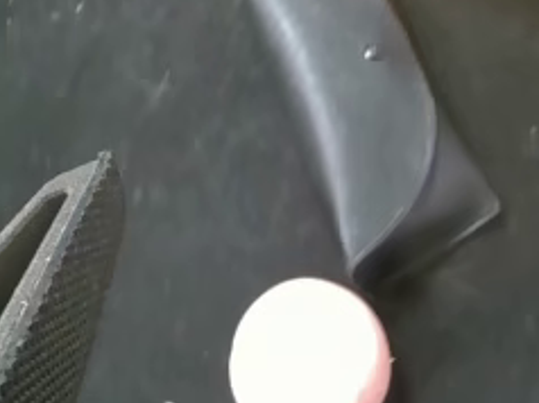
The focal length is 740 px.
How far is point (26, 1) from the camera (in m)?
0.44
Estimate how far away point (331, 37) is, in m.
0.33
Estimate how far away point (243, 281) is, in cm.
35.2
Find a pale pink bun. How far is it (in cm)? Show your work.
Location: (311, 349)
Endpoints: (229, 364), (388, 364)
Span in pixels = 388 - 229 = 159 px
True span ≈ 6.4 cm
Depth = focal length · true span / span in pixels = 740 · 6.4 / 159 = 29.8 cm
